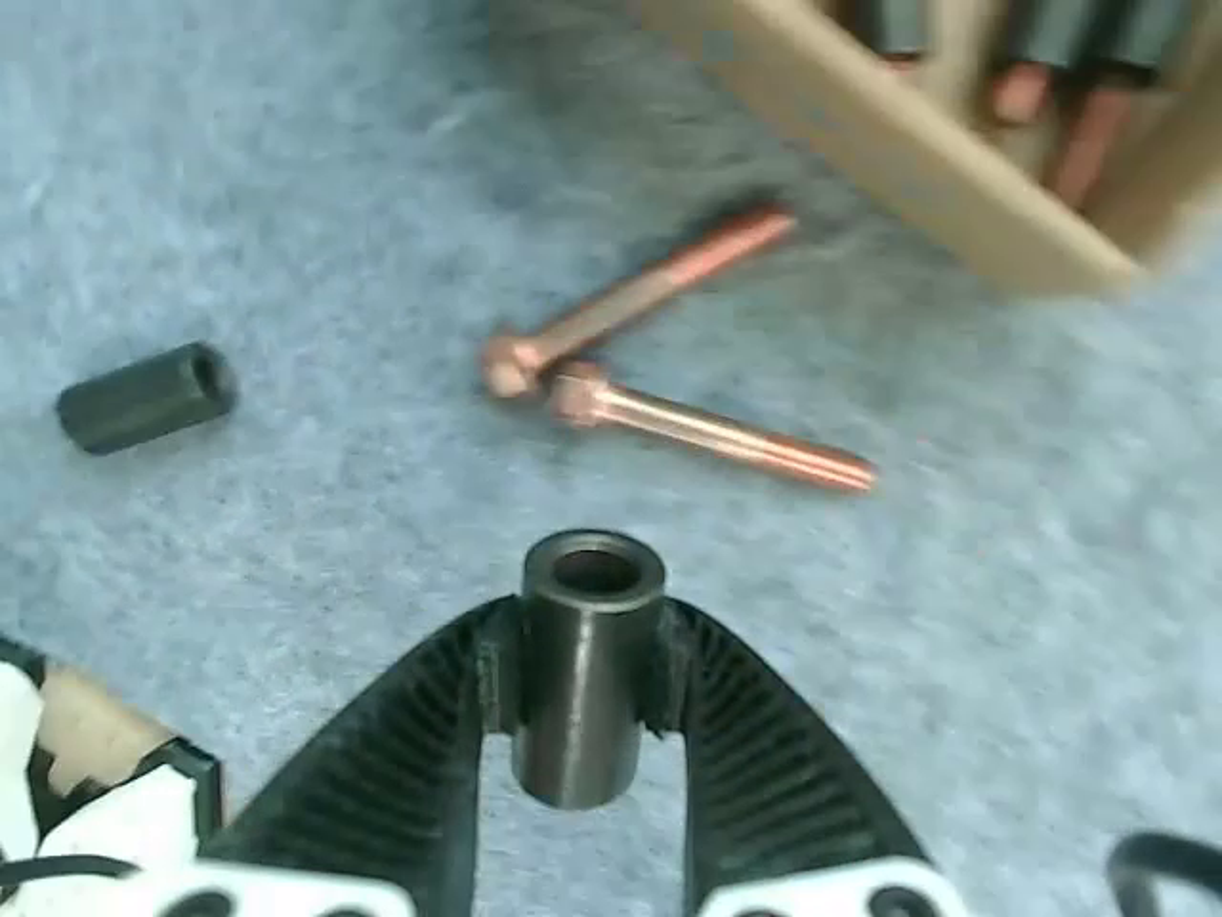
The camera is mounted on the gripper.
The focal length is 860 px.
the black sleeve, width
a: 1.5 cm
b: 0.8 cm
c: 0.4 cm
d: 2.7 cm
d
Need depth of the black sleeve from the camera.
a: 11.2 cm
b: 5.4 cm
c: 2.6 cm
a
